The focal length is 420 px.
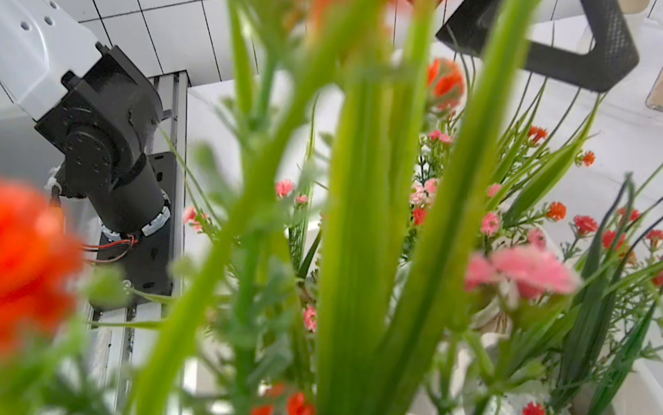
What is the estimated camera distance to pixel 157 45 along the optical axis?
0.64 meters

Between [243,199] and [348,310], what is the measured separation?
1.6 cm

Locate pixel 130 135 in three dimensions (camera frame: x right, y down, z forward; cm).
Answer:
(-16.0, -5.2, 33.5)

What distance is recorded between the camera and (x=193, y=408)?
0.196ft

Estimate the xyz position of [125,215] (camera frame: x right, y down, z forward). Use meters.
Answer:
(-0.190, 0.008, 0.381)

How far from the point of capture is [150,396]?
0.153ft

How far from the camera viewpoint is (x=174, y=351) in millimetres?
47

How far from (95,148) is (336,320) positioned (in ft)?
1.10

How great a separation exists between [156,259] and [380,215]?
0.39 metres

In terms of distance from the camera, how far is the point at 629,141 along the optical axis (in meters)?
0.49

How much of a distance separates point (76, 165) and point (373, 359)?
0.36m

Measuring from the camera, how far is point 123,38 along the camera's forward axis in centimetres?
62.0

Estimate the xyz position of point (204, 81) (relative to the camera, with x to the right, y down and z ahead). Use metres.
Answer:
(-0.205, -0.184, 0.687)

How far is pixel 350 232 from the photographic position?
45mm

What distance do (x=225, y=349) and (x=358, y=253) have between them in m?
0.02

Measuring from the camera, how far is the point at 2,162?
20.55 inches

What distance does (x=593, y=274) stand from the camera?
0.17 meters
